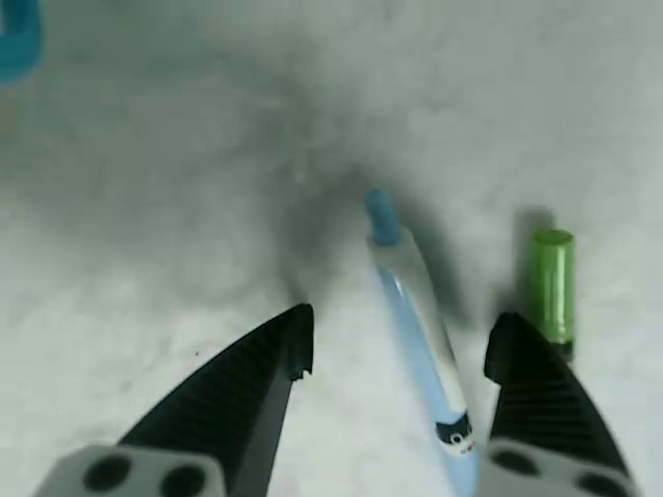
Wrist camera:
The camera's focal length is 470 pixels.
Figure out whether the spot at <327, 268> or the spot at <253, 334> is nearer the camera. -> The spot at <253, 334> is closer.
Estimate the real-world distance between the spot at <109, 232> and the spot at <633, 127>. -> It comes to 5.6 inches.
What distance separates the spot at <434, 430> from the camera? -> It's about 6.2 inches away.
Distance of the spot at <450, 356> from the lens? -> Its depth is about 5.5 inches.
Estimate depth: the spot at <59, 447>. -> About 7.0 inches from the camera.
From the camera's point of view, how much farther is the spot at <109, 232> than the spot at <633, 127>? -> Approximately 0.9 inches.
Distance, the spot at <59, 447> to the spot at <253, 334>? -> It's about 4.8 inches.
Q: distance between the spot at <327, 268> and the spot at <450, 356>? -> It's about 1.8 inches.
